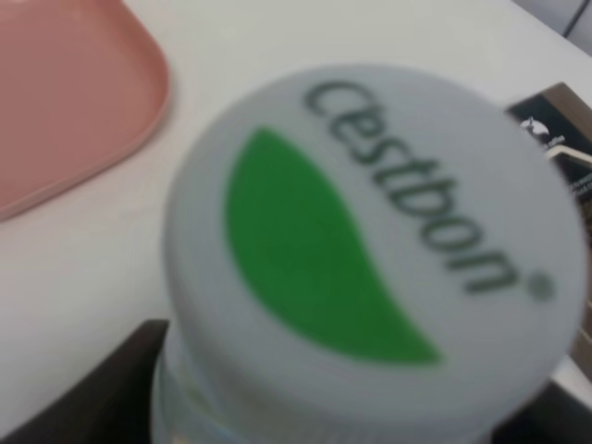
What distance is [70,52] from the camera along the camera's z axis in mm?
275

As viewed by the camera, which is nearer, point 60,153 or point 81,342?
point 81,342

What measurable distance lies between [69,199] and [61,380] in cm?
7.7

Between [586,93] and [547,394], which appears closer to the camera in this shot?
[547,394]

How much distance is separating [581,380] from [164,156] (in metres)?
0.197

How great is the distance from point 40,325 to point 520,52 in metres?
0.271

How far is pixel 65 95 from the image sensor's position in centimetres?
26.2

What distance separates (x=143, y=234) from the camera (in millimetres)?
235

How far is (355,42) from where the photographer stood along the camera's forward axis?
0.298m

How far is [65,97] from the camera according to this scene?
0.858 ft

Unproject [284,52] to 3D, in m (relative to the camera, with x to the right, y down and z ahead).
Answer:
(-0.005, -0.090, 0.290)

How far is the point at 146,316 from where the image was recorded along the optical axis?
21.8 centimetres

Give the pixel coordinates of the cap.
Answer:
(371, 232)

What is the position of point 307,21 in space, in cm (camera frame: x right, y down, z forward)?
(0.7, -11.0, 30.2)

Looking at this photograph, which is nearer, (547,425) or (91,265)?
(547,425)

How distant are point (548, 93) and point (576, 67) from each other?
75mm

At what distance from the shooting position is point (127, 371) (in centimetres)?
9.4

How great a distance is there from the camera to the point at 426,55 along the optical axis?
29.7 centimetres
